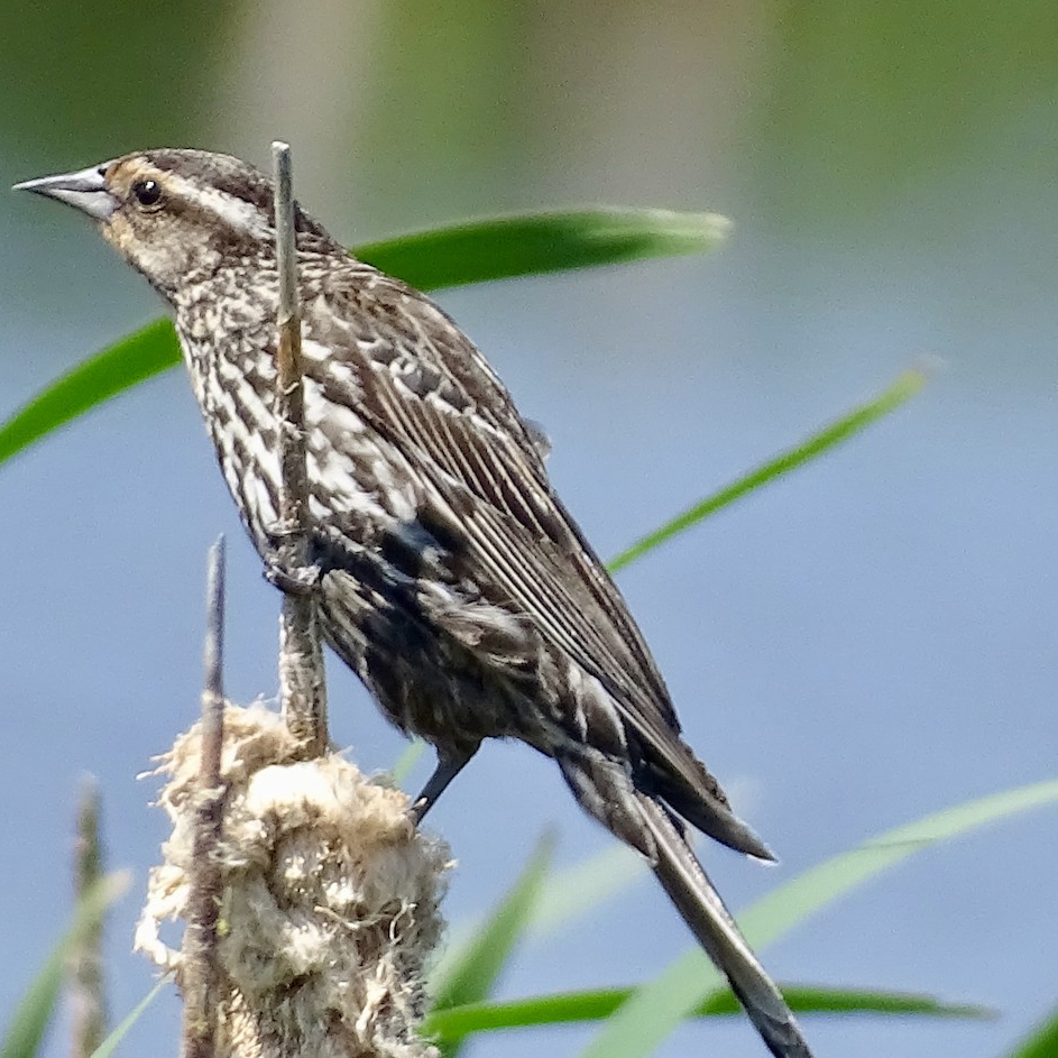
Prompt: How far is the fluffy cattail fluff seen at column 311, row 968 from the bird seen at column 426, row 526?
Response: The actual distance between the fluffy cattail fluff seen at column 311, row 968 and the bird seen at column 426, row 526 is close to 149 mm.

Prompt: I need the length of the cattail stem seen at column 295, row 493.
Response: The longest measurement of the cattail stem seen at column 295, row 493 is around 80 mm.

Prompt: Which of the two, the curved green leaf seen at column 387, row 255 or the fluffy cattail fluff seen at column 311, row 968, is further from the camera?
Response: Looking at the curved green leaf seen at column 387, row 255 and the fluffy cattail fluff seen at column 311, row 968, the one further back is the curved green leaf.

